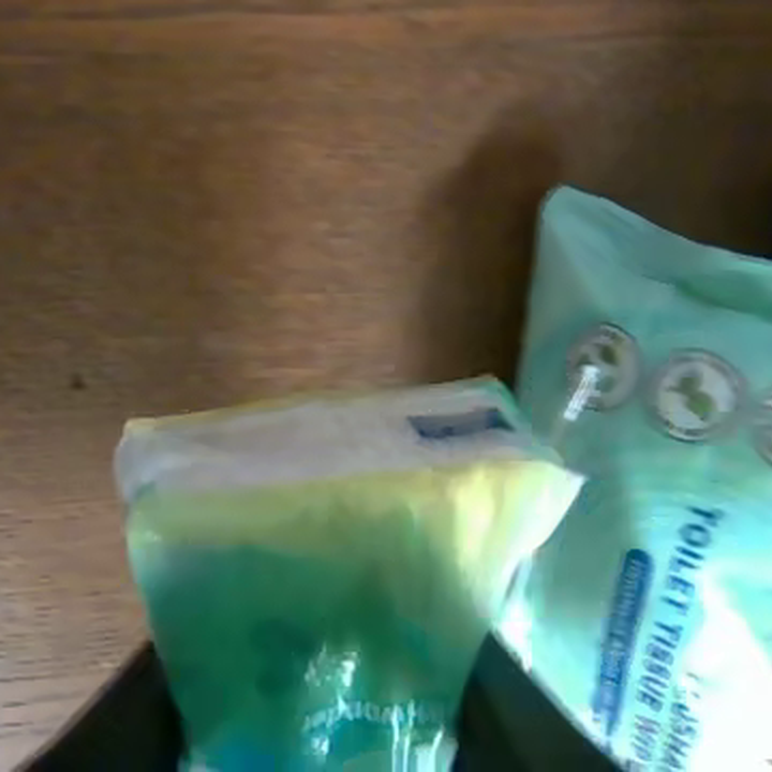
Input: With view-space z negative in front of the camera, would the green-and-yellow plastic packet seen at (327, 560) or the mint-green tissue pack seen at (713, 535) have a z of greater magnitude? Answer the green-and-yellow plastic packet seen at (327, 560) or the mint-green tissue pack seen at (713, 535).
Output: The mint-green tissue pack.
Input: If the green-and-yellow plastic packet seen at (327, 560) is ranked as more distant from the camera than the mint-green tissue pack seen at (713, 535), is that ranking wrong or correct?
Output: Wrong.
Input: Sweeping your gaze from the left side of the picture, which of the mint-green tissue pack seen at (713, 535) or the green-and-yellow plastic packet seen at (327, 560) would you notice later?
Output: The mint-green tissue pack.
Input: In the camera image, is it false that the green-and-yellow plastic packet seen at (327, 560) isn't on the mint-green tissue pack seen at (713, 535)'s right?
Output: No.
